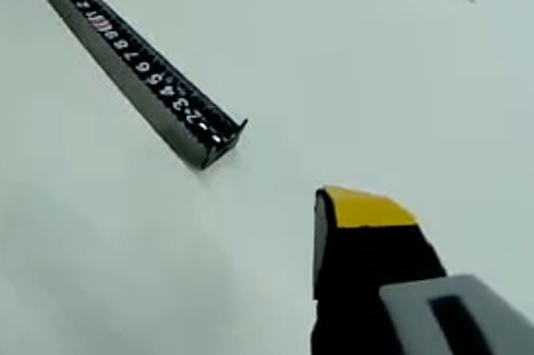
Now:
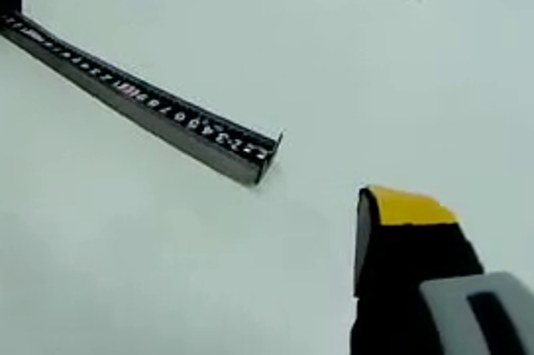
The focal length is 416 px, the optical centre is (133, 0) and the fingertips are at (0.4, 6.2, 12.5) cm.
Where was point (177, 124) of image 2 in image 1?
[137, 75]
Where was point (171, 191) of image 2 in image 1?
[108, 149]
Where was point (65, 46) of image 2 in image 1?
out of view
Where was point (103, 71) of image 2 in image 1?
out of view
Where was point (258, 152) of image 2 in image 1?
[214, 133]
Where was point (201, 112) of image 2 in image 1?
[168, 68]
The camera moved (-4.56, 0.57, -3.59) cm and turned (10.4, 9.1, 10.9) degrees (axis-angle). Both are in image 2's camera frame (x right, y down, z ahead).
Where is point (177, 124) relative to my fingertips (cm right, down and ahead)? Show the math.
In image 1: (137, 75)
Lens distortion: small
Corrected for the turn = (137, 75) rotated by (-10.4, -9.1, -10.9) degrees = (92, 161)
Parallax in x = 92 - 177 = -85 px
Pixels from centre = 92 - 133 = -41 px
Depth = (focal length * move right - pixels from centre * move ahead) / parallax = (416 * (-4.56) - (-41) * (-3.59)) / (-85) = (-1896.96 - 147.19) / (-85) = -2044.15 / (-85) = 24.0 cm
Right of the camera: about 2.7 cm
Down from the camera: about 7.5 cm
From the fingertips = (right, down, depth) - fingertips = (2.7, 7.5, 24.0) - (0.4, 6.2, 12.5) = (2.3, 1.3, 11.5) cm
If I closed now, would that point be between the fingertips? no
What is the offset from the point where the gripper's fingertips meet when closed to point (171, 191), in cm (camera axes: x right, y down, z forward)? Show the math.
In image 1: (108, 149)
Lens distortion: noticeable, but triangulation still works here
Corrected for the turn = (108, 149) rotated by (-10.4, -9.1, -10.9) degrees = (75, 254)
Parallax in x = 75 - 171 = -96 px
Pixels from centre = 75 - 133 = -58 px
Depth = (focal length * move right - pixels from centre * move ahead) / parallax = (416 * (-4.56) - (-58) * (-3.59)) / (-96) = (-1896.96 - 208.22) / (-96) = -2105.18 / (-96) = 21.9 cm
Right of the camera: about 2.2 cm
Down from the camera: about 10.9 cm
From the fingertips = (right, down, depth) - fingertips = (2.2, 10.9, 21.9) - (0.4, 6.2, 12.5) = (1.8, 4.7, 9.4) cm
If I closed now, would that point be between the fingertips? no
